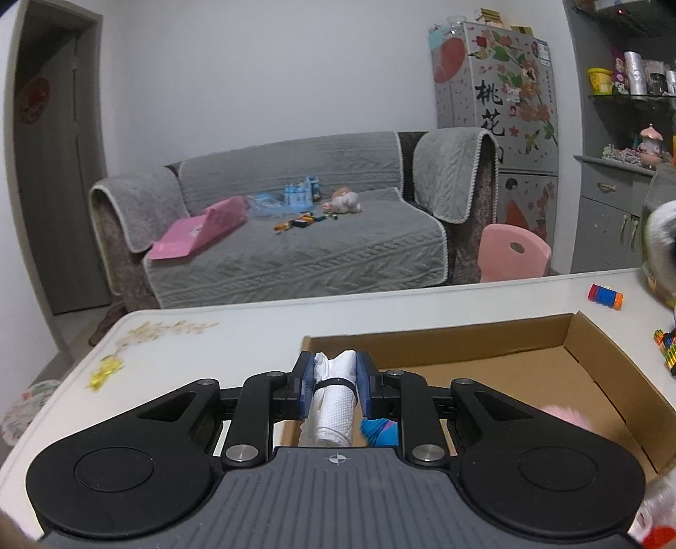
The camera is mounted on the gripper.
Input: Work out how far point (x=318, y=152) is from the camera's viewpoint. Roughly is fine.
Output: That's 58 in.
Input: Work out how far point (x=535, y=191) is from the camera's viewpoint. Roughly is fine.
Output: That's 49 in.
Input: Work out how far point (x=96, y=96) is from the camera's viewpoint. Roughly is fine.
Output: That's 49 in.
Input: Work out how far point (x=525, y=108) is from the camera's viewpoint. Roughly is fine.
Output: That's 42 in.
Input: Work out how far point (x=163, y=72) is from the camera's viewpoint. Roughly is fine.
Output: That's 51 in.
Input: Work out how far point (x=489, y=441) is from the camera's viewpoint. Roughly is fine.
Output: That's 2 in.
